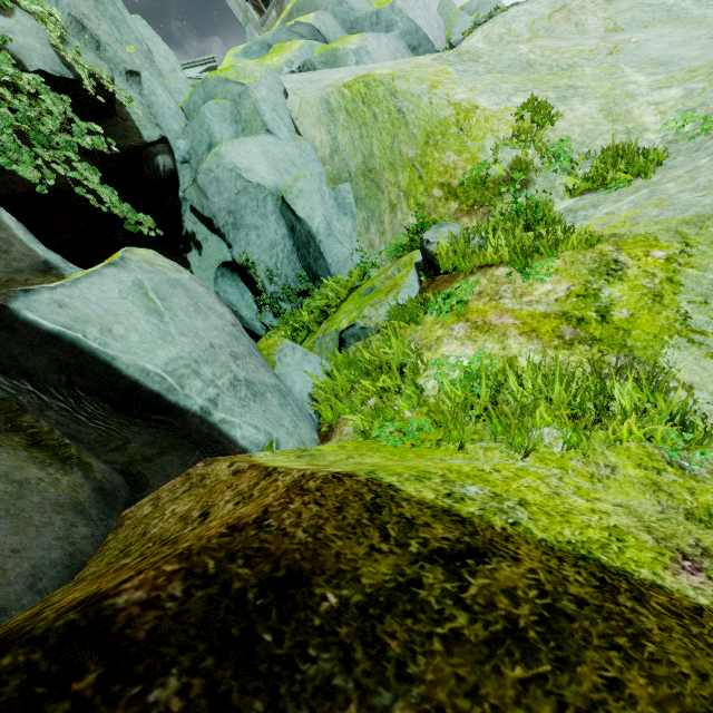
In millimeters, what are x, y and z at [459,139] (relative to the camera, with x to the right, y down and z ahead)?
(2297, -4829, 7945)

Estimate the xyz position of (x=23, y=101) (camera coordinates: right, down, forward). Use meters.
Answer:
(-4.61, -3.53, 4.94)

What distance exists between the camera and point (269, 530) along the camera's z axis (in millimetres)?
985

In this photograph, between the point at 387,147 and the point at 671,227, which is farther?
the point at 387,147

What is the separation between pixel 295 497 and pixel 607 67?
12.3 meters

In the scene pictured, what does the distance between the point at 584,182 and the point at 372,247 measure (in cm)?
465

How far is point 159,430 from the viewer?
243 centimetres

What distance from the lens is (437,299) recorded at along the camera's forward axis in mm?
4422

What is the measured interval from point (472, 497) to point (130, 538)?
1.30m

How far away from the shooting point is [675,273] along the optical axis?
11.5 feet

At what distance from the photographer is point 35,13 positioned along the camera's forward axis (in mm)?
5770

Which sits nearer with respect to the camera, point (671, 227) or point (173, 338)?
point (173, 338)

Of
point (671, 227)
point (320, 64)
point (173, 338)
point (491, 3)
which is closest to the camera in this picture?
point (173, 338)

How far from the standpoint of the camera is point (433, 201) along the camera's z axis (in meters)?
7.98

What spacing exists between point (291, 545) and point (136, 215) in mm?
6153

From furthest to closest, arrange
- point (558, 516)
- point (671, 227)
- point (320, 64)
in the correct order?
point (320, 64)
point (671, 227)
point (558, 516)

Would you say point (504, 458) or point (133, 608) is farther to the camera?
point (504, 458)

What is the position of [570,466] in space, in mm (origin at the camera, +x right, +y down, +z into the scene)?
(1289, 660, 2143)

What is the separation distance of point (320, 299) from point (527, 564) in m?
6.13

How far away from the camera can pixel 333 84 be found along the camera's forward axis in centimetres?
948

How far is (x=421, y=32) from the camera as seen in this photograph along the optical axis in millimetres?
19203

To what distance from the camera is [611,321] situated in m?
3.26

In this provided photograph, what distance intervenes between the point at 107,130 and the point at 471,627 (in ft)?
33.8
